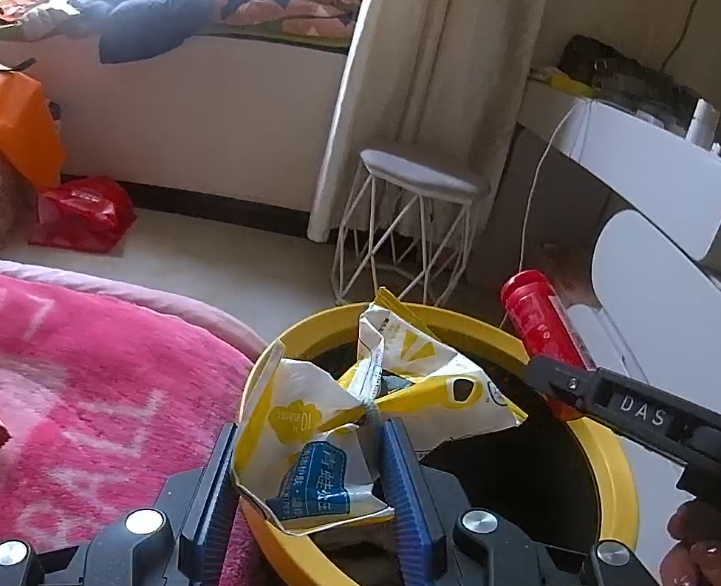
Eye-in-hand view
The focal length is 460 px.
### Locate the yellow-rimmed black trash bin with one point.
(620, 495)

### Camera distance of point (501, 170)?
129.8 centimeters.

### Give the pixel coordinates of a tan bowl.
No tan bowl visible.

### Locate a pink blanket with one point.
(70, 377)

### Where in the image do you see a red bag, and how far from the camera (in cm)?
(81, 214), 119.0 centimeters

